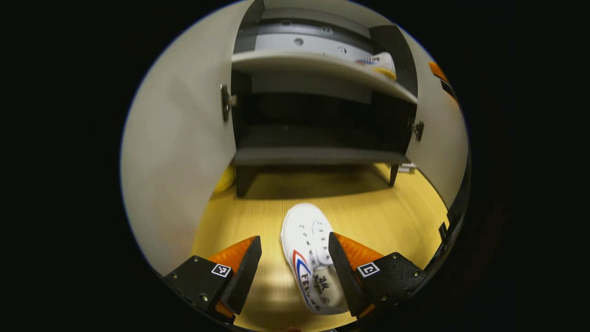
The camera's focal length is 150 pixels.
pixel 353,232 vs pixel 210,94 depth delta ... 0.100 m.
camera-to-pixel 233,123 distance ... 0.220 m.
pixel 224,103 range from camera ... 0.164 m.
